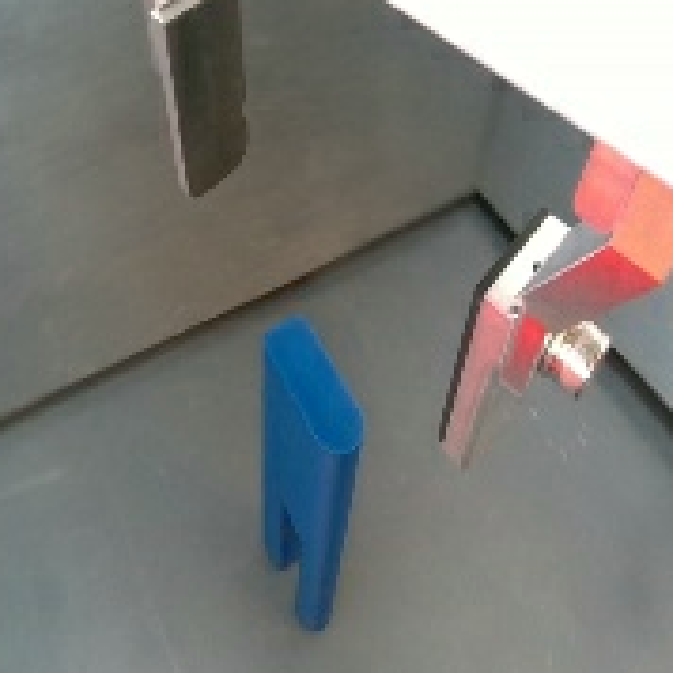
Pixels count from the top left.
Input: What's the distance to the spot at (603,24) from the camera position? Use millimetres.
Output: I'd estimate 67 millimetres.
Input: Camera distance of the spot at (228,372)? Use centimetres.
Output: The spot at (228,372) sits about 29.5 centimetres away.
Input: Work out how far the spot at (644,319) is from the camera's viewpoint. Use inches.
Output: Maybe 12.3 inches.
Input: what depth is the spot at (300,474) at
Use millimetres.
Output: About 179 millimetres.
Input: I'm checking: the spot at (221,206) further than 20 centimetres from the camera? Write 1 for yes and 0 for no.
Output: 1
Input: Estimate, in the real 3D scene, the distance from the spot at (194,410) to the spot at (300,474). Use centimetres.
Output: The distance is about 11.7 centimetres.
